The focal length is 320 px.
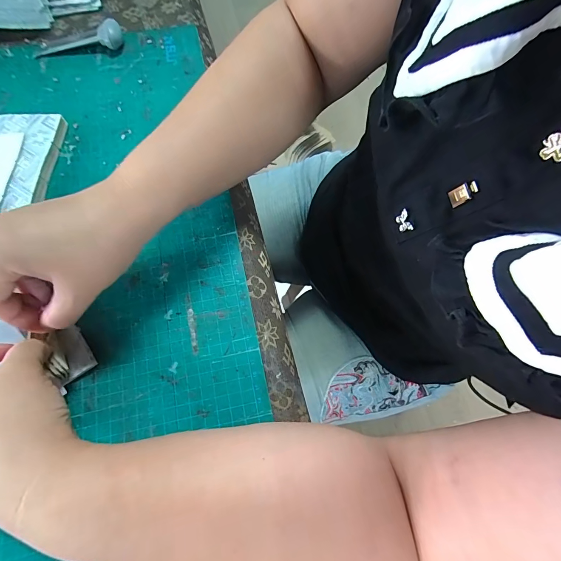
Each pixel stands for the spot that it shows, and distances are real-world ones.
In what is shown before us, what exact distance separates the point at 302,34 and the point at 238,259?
18.7cm

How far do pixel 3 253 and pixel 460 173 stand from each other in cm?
26.8

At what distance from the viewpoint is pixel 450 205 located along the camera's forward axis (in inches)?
7.82

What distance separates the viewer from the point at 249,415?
24.5 centimetres

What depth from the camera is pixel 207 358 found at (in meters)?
0.258

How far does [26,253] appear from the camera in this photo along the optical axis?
0.186m

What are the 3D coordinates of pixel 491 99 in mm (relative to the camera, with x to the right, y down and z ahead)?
(95, -81, 145)

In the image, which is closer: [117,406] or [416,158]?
[416,158]

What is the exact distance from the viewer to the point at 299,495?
17.2cm

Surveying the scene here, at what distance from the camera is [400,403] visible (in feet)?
1.366

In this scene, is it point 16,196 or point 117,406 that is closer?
point 117,406

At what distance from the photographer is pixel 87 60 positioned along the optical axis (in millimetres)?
371

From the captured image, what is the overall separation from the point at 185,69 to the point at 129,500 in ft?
1.341

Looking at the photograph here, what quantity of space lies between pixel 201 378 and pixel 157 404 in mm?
37

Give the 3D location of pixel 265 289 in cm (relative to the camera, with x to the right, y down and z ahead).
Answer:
(-1.4, 0.8, 29.0)

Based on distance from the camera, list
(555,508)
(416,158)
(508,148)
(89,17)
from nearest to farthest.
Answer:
(555,508) < (508,148) < (416,158) < (89,17)

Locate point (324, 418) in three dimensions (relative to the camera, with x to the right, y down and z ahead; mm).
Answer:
(56, 175, 408)

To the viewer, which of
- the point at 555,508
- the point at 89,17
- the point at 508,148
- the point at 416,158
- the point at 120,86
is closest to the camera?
the point at 555,508

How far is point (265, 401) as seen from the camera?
0.249 meters

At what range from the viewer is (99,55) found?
14.64 inches

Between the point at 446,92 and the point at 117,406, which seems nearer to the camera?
the point at 446,92

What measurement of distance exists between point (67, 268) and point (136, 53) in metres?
0.311

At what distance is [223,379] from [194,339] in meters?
0.040
